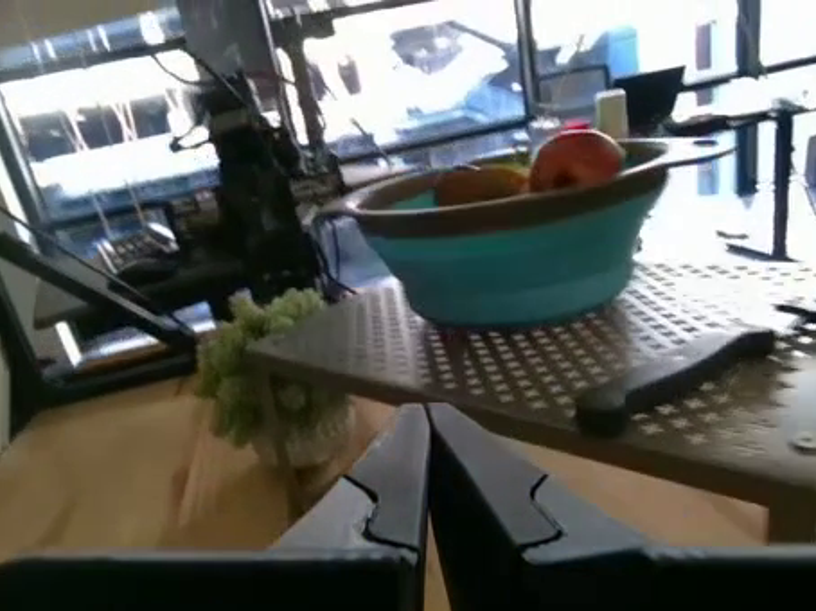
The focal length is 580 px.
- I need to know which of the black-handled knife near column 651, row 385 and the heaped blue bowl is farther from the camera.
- The heaped blue bowl.
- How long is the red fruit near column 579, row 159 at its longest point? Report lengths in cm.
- 4.4 cm.
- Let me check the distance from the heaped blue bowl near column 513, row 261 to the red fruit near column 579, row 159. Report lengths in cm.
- 5.7 cm.
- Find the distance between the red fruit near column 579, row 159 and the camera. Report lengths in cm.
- 27.5 cm.
